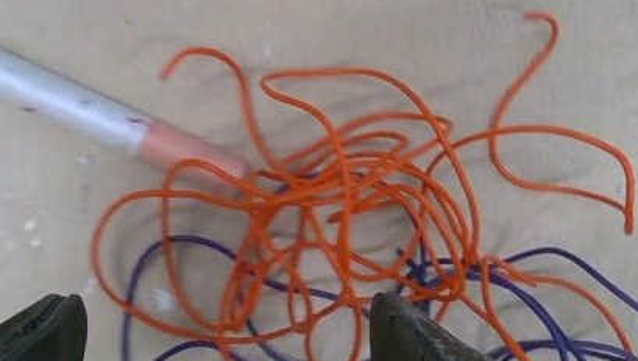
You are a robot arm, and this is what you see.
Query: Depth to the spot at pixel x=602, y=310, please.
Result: 0.230 m.
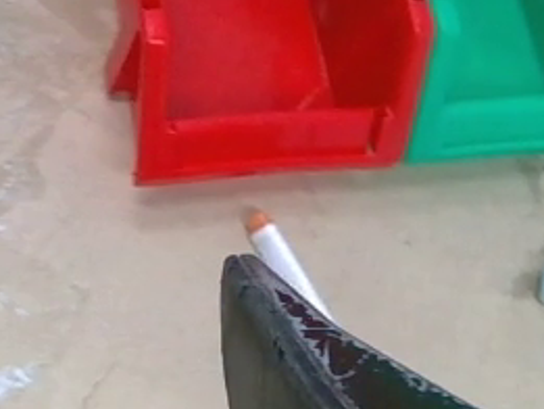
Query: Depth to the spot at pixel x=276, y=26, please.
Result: 0.439 m.
